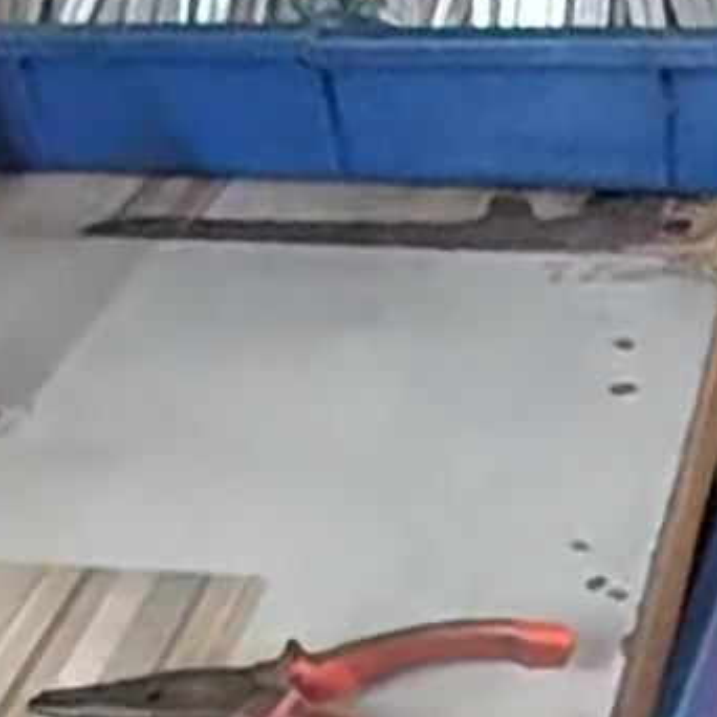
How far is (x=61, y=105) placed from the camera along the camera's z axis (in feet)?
2.511

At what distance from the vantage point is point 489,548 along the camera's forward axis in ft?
1.623

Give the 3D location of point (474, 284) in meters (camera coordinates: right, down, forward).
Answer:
(0.046, -0.029, 0.644)

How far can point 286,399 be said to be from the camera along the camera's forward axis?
58.5cm

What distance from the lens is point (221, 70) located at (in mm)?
725

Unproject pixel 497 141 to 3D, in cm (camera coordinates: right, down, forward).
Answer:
(6.1, -9.4, 70.9)

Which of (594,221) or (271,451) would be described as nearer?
(271,451)

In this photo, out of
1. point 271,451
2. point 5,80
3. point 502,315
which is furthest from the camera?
point 5,80

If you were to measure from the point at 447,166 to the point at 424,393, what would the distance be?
17.7cm

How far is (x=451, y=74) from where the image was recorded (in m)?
0.693

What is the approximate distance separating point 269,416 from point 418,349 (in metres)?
0.064

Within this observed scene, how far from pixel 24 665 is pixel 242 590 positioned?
69 millimetres

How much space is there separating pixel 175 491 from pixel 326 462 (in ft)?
0.170

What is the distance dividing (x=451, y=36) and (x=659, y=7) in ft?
0.290

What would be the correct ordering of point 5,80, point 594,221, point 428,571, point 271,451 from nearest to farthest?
1. point 428,571
2. point 271,451
3. point 594,221
4. point 5,80

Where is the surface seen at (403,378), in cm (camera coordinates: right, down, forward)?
(1.7, 0.7, 58.8)

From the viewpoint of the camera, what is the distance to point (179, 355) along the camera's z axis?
2.005 ft

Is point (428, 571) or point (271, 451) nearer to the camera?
point (428, 571)

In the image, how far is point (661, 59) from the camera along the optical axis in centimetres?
65.0

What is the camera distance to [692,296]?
611 mm

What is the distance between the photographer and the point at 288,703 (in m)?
0.427

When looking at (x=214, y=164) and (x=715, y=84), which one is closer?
(x=715, y=84)

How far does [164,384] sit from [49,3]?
0.893ft
